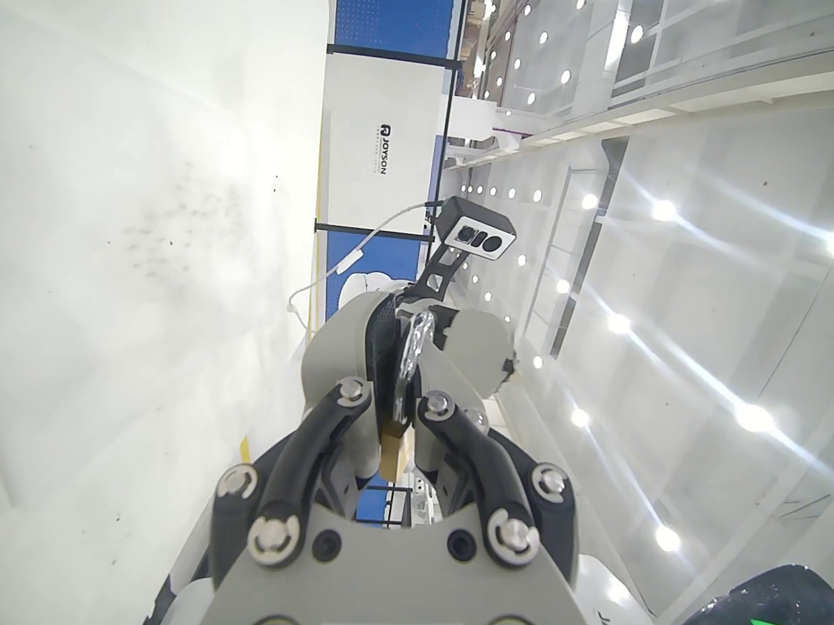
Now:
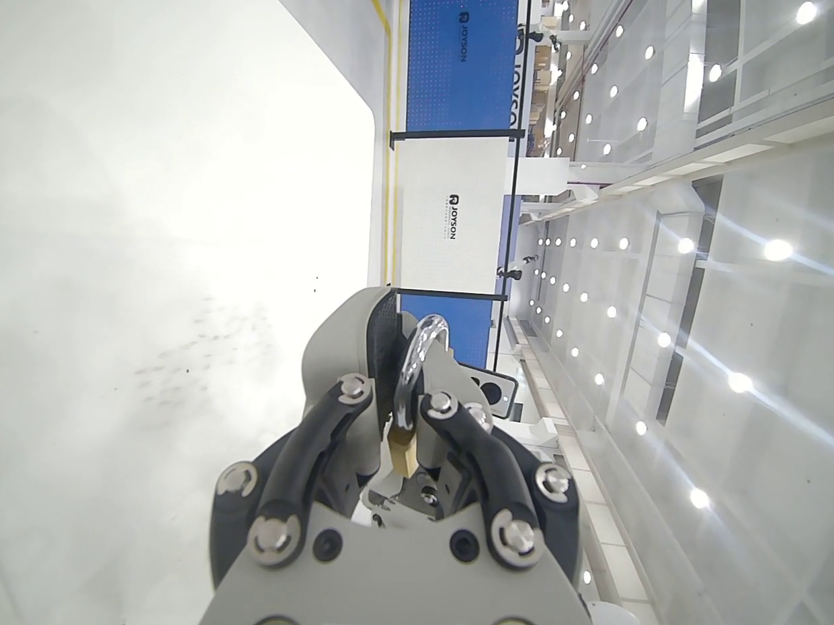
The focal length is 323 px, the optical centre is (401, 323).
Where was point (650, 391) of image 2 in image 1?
[547, 331]
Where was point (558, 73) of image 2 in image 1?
[492, 8]
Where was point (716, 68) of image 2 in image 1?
[638, 29]
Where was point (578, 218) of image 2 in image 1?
[499, 166]
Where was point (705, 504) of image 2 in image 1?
[584, 424]
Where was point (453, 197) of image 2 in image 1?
[385, 127]
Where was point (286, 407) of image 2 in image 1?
[253, 311]
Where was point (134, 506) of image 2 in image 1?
[126, 386]
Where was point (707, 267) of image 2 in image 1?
[604, 222]
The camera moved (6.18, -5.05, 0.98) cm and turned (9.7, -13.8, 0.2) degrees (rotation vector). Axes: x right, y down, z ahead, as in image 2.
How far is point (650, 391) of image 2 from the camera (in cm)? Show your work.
In image 1: (547, 331)
Lens distortion: too large to triangulate
Depth ~ 713.0 cm
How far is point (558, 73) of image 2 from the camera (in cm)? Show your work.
In image 1: (492, 8)
Lens distortion: too large to triangulate
Depth ~ 791.8 cm
